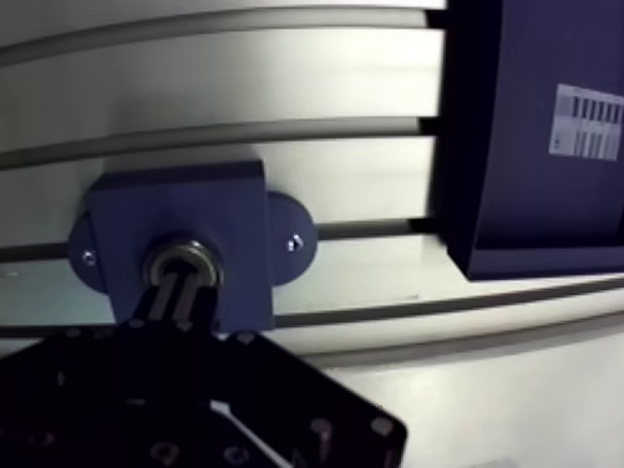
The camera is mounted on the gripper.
Q1. Could you check which is nearer to the camera, the spot at [604, 388] or the spot at [26, 298]?
A1. spot at [26, 298]

Q2. camera to the spot at [363, 163] distance pls
Measure in cm. Digits only.
A2. 21.7

Q3. distance from camera to the spot at [42, 157]? Measure in cm. Digits only.
A3. 20.0

Q4. Give me the depth of the spot at [14, 281]. Measure in cm. Digits only.
A4. 21.8

Q5. If you stretched a string from the spot at [363, 163] straight to the spot at [42, 157], how long would it be? Measure in cm. Digits only.
A5. 15.2

Q6. From this vantage point, how far off is the spot at [315, 229]? Measure in cm. Digits only.
A6. 21.9

